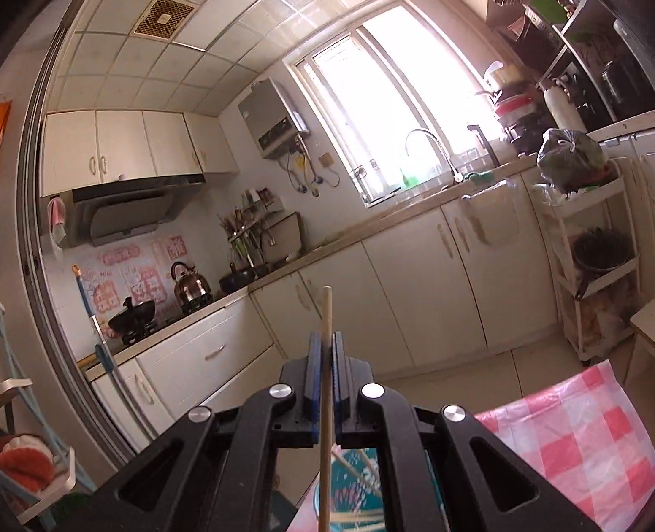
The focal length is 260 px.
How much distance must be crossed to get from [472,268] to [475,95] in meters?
1.047

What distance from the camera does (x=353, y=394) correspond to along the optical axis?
0.264 feet

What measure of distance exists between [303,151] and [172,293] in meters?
1.349

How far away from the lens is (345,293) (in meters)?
1.233

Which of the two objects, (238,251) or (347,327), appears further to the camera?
(238,251)

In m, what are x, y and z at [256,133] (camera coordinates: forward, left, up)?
(1.640, 0.507, 0.959)

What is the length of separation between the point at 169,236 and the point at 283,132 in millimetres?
1141

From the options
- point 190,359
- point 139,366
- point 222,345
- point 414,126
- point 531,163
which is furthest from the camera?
point 414,126

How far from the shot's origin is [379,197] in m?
1.629

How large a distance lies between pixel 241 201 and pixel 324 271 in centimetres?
117.4

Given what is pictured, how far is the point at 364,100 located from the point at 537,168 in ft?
4.038

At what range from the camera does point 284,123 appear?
5.052 ft

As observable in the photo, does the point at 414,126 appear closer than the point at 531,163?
No

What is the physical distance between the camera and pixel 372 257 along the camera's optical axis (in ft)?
3.712

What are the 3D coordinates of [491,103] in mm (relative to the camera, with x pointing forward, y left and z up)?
(1094, -985, 995)

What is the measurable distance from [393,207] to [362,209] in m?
0.206

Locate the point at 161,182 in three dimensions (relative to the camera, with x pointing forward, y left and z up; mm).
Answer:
(1241, 973, 499)

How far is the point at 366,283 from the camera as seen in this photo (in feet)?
3.855

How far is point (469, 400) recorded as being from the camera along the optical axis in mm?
844

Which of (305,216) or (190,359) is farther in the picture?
(305,216)

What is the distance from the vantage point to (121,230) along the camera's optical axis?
134.2cm

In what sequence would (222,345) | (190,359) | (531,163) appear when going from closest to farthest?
1. (531,163)
2. (190,359)
3. (222,345)

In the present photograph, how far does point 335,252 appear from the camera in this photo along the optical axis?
1202 mm
